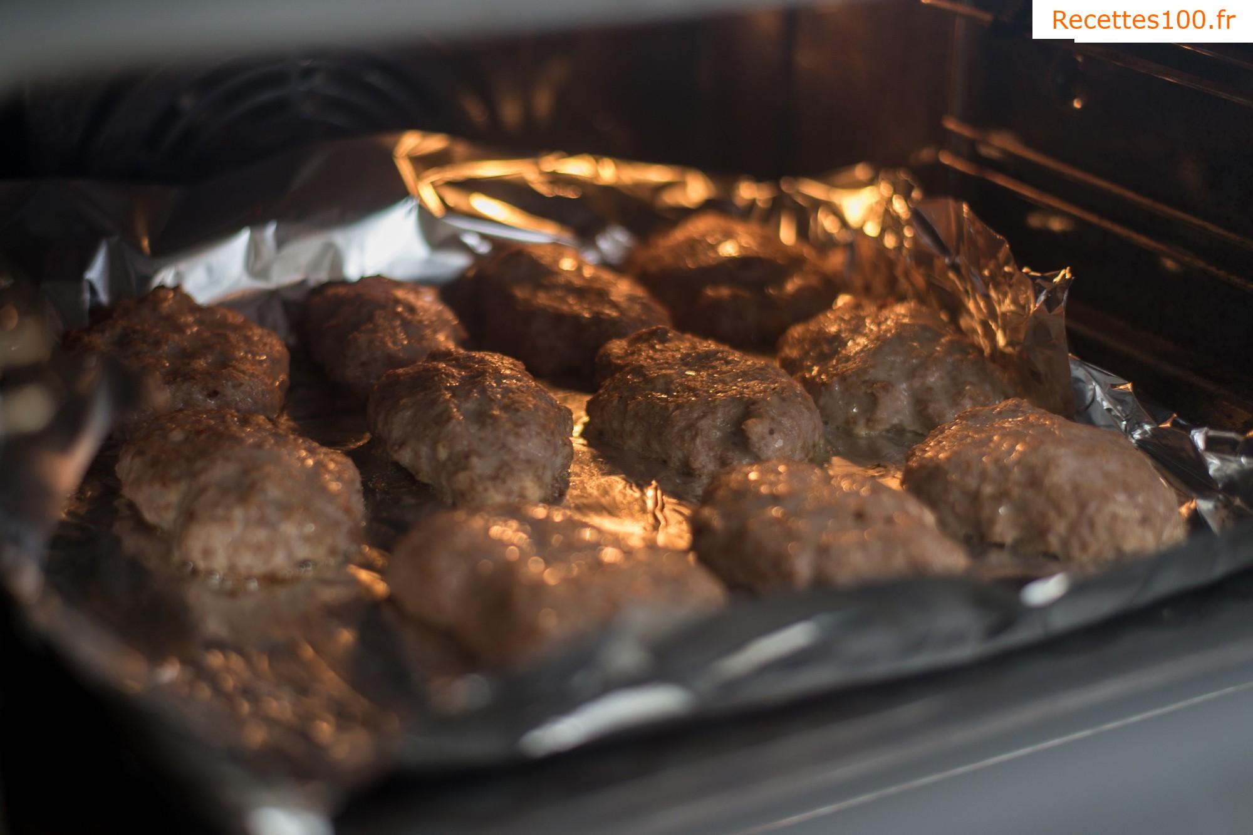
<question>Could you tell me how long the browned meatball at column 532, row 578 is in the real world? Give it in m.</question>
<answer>0.080 m</answer>
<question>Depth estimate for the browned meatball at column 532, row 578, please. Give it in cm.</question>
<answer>40.8 cm</answer>
